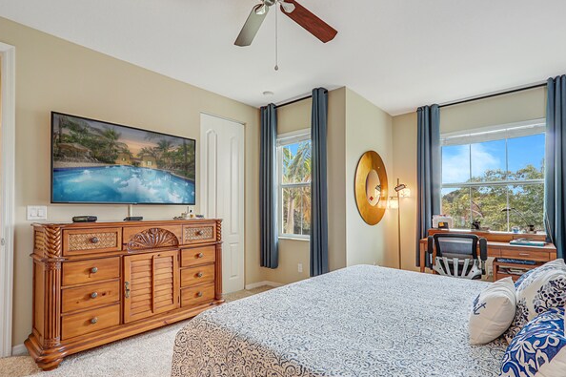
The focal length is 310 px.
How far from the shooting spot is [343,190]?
3932 mm

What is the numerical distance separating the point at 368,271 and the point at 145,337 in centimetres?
211

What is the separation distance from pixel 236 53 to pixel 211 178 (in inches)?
65.8

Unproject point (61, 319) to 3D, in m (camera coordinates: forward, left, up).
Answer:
(2.41, 1.72, -1.01)

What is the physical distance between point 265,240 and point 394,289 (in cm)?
272

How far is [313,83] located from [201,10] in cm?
179

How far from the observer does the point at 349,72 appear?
352cm

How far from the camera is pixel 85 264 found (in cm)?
255

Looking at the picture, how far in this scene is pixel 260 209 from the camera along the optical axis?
4.72 metres

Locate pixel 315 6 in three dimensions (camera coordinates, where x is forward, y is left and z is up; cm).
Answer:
(236, -25, 138)

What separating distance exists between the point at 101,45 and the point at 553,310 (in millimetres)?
3725

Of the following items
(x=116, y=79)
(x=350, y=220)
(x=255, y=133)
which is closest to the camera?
(x=116, y=79)

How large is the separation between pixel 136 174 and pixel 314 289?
223 cm

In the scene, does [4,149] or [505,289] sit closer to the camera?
[505,289]

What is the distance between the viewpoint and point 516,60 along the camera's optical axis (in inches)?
126

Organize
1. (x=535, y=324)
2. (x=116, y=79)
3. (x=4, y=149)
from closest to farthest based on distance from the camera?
(x=535, y=324) < (x=4, y=149) < (x=116, y=79)

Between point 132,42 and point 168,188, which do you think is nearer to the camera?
point 132,42

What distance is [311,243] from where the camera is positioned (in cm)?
407

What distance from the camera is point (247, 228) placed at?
461 cm

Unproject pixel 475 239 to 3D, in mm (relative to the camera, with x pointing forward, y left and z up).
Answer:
(3239, -1994, -525)

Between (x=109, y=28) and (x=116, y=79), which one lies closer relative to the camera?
(x=109, y=28)

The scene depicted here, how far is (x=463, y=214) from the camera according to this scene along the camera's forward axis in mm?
4479

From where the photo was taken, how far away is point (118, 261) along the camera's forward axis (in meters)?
2.73
